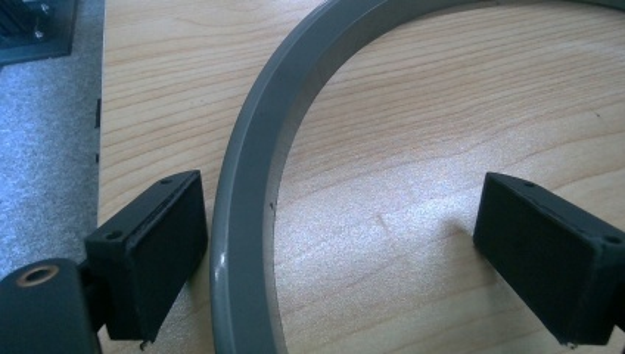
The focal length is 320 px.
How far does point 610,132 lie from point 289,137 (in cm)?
12.0

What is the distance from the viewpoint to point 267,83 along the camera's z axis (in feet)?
0.312

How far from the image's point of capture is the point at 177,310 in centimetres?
9.0

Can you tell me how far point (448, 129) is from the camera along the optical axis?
12.0cm

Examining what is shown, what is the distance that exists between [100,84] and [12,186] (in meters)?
0.358

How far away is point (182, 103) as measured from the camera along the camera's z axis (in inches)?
4.91

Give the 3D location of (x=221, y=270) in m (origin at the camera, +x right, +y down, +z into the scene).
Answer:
(-0.020, 0.021, 0.070)

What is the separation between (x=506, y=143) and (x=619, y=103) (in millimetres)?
53

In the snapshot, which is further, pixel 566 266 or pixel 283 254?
pixel 283 254

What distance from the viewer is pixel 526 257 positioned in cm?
7.3

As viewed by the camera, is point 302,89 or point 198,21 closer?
point 302,89

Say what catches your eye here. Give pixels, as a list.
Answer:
- grey ring [251, 183]

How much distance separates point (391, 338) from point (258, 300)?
0.042 metres

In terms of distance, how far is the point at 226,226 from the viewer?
7.5cm

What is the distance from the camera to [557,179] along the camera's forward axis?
4.34 inches

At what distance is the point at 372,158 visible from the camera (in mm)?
114

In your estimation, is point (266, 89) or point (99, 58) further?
point (99, 58)

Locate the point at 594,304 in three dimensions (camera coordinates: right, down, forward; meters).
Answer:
(0.053, 0.024, 0.060)
